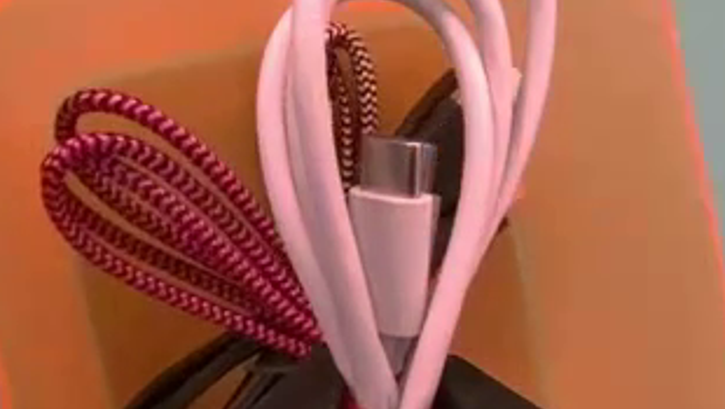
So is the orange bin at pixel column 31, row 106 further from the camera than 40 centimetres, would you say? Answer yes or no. no
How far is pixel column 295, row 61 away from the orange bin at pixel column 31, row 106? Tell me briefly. Straight line: 11.3 centimetres.
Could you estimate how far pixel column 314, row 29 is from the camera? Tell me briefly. Roughly 8.8 centimetres from the viewpoint.
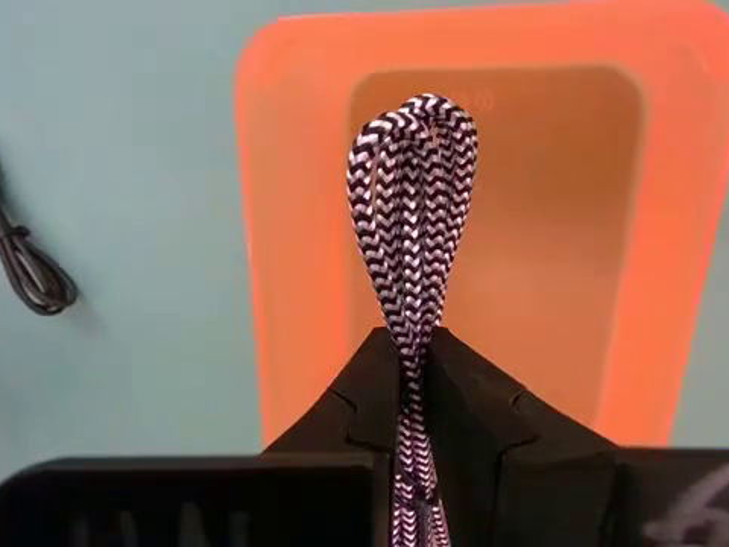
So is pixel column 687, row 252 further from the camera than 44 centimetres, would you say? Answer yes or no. no
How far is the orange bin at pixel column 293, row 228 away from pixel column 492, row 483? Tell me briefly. Straight line: 19.3 centimetres.
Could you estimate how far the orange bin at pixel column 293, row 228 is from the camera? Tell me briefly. Roughly 24.1 centimetres from the viewpoint.
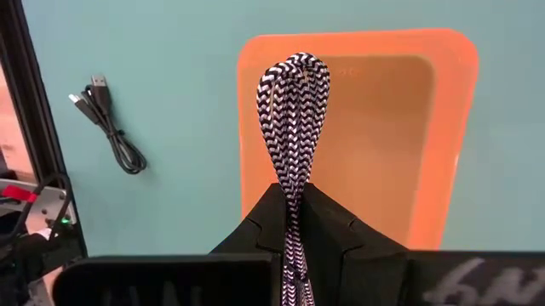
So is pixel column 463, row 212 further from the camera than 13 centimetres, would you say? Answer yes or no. yes
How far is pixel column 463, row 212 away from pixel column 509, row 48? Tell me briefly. Straight line: 11.8 centimetres.
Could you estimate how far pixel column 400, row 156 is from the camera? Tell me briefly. Roughly 21.7 centimetres from the viewpoint.
